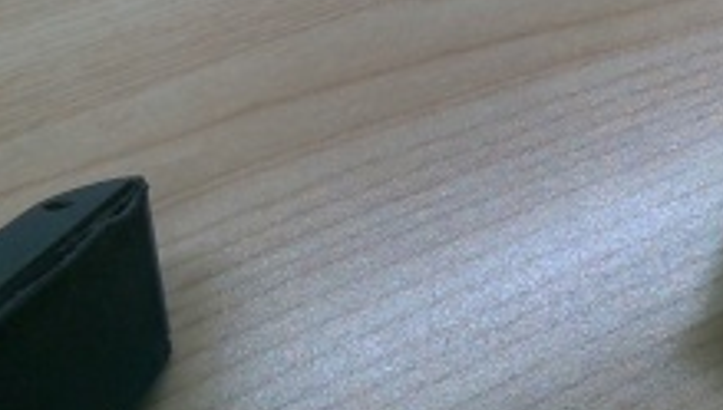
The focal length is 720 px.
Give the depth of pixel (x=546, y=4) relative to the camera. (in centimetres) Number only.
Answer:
11.7
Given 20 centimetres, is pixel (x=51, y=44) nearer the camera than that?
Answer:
Yes.
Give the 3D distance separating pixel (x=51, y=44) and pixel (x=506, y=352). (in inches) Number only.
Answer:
3.4
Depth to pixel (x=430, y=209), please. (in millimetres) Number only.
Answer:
103
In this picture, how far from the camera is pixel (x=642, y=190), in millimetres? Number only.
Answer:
101
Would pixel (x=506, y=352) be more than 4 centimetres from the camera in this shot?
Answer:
Yes.
